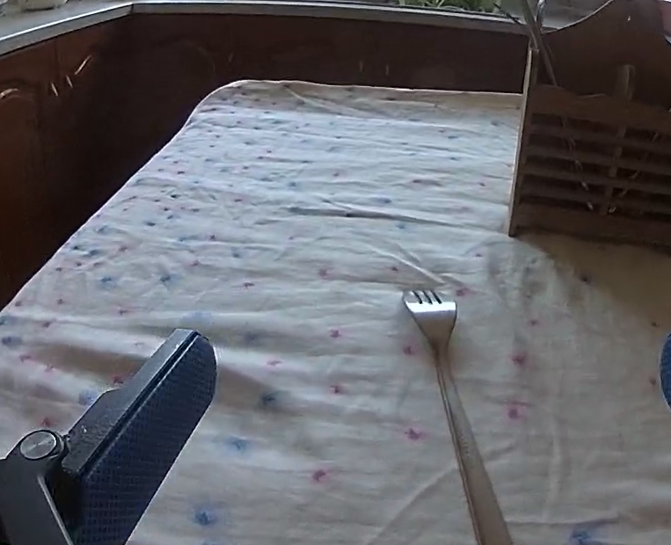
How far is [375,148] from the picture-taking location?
53.3cm

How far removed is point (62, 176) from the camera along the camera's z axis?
47.08 inches

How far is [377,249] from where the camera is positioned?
14.56 inches

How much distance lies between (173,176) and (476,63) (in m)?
1.059

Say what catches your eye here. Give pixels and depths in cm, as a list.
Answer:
- wooden holder [614,162]: 34.2 cm
- fork [460,417]: 24.4 cm

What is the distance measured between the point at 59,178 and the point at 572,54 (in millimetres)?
1190

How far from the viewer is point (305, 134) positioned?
0.562 metres

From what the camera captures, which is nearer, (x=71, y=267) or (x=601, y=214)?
(x=71, y=267)

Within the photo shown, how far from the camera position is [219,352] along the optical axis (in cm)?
27.9

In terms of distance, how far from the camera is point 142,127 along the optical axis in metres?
1.500

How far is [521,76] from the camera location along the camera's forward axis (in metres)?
1.276

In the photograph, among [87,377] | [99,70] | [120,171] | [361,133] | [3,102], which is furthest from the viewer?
[120,171]

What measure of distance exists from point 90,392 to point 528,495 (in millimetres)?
206

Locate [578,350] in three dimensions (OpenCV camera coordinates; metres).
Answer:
(0.133, 0.047, 0.281)

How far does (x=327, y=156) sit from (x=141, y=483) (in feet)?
1.496

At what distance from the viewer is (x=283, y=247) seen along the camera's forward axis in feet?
1.208

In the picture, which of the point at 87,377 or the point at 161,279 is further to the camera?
the point at 161,279

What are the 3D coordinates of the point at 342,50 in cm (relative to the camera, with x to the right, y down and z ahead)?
(0.7, -56.5, 131.4)
